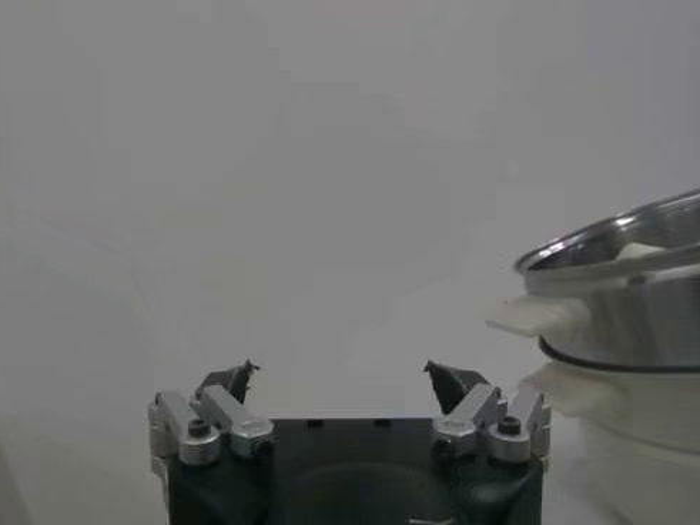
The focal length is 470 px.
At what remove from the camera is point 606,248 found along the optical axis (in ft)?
1.548

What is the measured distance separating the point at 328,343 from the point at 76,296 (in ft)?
0.985

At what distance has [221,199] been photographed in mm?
543

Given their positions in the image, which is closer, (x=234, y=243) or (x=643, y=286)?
(x=643, y=286)

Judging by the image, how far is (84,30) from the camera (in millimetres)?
499

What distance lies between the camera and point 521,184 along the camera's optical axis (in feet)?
2.192

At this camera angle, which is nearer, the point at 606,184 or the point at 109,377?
the point at 109,377

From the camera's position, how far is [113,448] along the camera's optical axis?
0.526m

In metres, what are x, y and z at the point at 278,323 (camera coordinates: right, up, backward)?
(-0.088, -0.074, -0.568)

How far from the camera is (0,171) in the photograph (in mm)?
486

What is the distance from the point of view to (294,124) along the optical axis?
22.03 inches

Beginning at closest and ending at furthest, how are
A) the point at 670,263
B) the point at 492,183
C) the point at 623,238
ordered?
the point at 670,263
the point at 623,238
the point at 492,183

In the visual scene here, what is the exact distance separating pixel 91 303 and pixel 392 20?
491mm

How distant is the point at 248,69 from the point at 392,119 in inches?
7.21

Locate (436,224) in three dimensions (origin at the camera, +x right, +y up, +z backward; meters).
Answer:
(0.110, 0.048, -0.614)

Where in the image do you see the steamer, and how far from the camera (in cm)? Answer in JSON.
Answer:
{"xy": [670, 301], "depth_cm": 28.6}

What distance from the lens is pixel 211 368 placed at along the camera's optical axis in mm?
548

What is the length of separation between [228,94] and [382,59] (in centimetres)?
19.4
